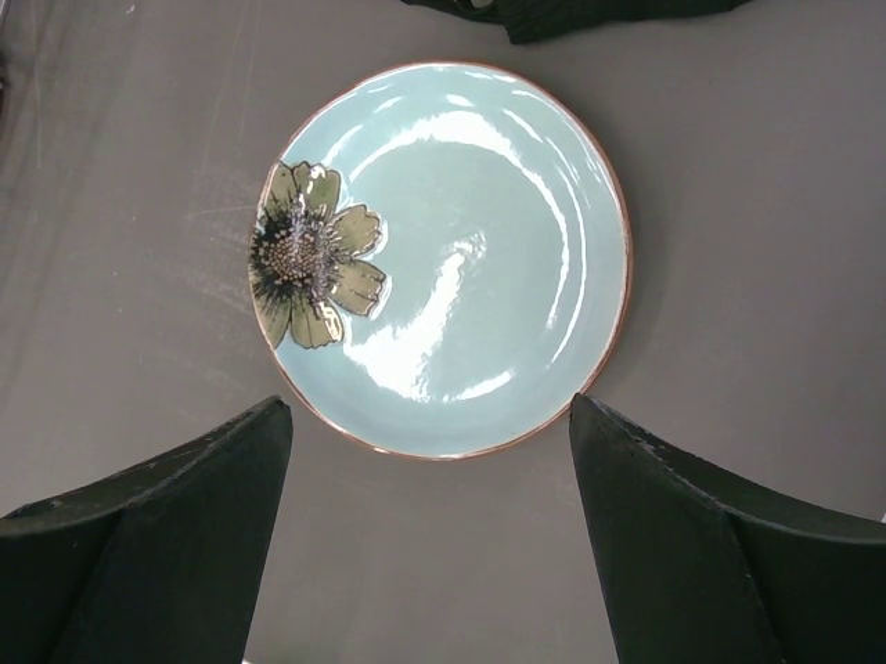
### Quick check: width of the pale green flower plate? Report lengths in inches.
7.7 inches

